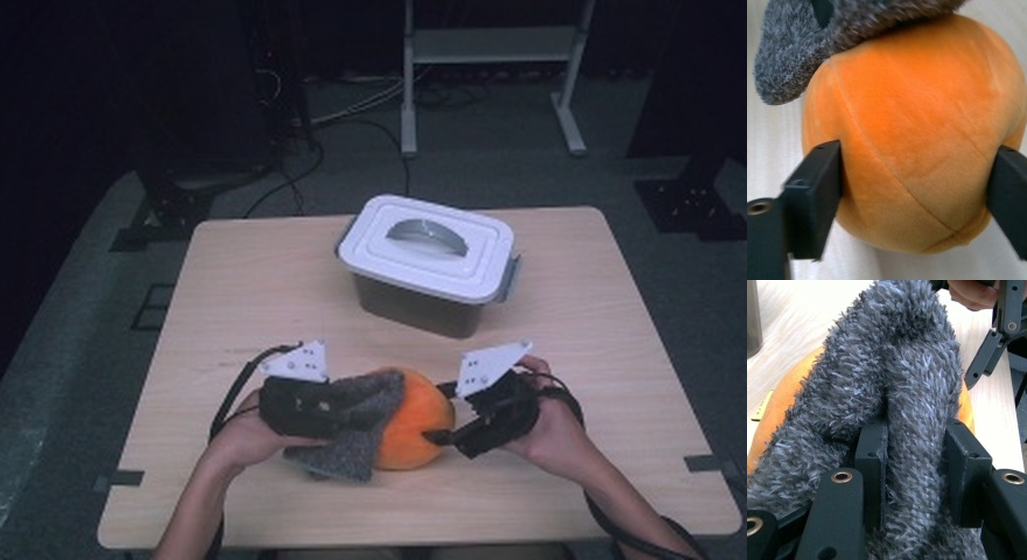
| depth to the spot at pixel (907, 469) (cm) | 8.5 |
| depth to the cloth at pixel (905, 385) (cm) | 8.7 |
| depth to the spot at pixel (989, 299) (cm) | 22.4 |
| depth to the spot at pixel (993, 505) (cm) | 6.8 |
